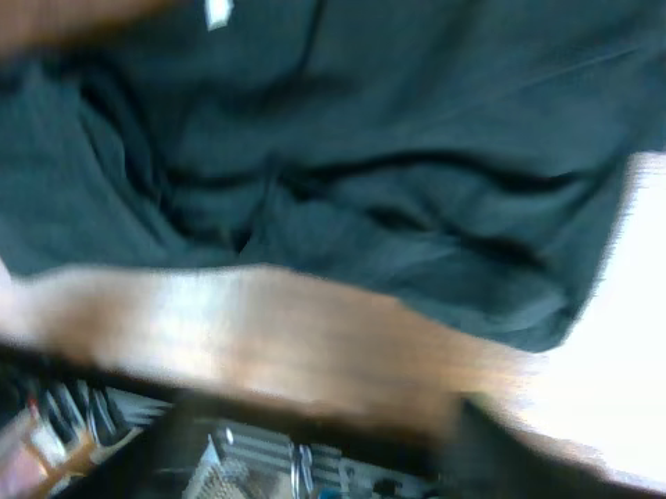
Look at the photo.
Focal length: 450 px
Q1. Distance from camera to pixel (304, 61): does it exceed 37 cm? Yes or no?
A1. no

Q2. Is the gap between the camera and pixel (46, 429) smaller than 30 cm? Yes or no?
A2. no

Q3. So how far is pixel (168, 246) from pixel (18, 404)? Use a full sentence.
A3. Pixel (168, 246) and pixel (18, 404) sit about 33.7 cm from each other.

